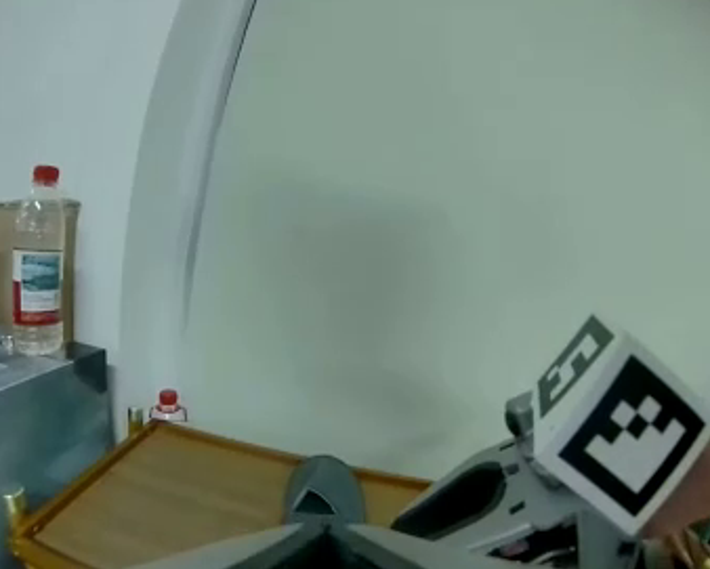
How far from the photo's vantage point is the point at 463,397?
0.60m

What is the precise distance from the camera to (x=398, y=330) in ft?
1.91

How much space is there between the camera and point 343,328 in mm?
571

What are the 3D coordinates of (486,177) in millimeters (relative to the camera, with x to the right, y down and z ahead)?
(246, -208, 593)

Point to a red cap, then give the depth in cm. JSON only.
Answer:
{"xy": [47, 175], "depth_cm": 28.4}

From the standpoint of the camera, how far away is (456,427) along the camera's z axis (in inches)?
23.69

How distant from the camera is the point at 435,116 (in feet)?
1.91

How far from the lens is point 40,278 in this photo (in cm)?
27.2

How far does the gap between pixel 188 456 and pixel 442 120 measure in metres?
0.71

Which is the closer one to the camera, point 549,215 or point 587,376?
point 587,376

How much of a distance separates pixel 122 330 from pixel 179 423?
7.28 inches

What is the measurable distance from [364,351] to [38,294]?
0.51 meters

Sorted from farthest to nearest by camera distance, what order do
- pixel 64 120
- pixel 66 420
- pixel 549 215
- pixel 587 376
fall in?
pixel 549 215 → pixel 64 120 → pixel 66 420 → pixel 587 376

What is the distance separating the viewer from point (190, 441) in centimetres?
40.1

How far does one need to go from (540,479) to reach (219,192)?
0.60 meters

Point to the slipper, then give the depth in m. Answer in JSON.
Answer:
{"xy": [320, 492], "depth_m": 0.313}

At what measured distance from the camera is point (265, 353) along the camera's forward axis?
55.6cm

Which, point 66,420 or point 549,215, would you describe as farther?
point 549,215

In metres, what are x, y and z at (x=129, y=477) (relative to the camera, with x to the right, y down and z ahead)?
(-0.278, 0.225, 0.279)
